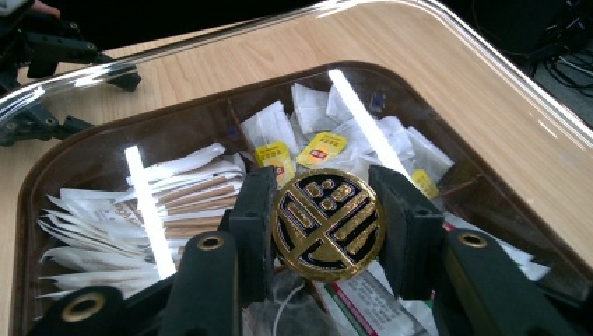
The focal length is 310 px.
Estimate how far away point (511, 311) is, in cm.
4.8
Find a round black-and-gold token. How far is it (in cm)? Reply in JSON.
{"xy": [327, 219], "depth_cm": 8.6}
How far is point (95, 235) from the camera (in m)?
0.163
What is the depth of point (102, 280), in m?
0.148
